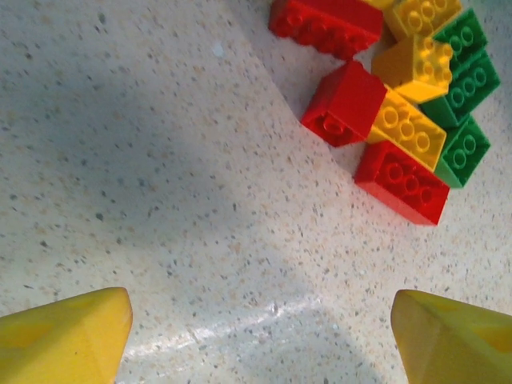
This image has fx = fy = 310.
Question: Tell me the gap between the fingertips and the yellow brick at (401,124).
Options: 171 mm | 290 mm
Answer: 171 mm

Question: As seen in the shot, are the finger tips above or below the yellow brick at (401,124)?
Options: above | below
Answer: below

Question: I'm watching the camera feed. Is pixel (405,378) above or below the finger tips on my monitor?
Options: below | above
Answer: below

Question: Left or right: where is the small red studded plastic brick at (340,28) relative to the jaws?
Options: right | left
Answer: right

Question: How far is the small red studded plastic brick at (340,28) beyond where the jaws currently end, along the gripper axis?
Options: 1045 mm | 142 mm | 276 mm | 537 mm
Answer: 142 mm

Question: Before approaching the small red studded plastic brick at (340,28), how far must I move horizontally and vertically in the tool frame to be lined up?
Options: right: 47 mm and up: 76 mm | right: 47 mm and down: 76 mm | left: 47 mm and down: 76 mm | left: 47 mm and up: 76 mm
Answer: right: 47 mm and up: 76 mm

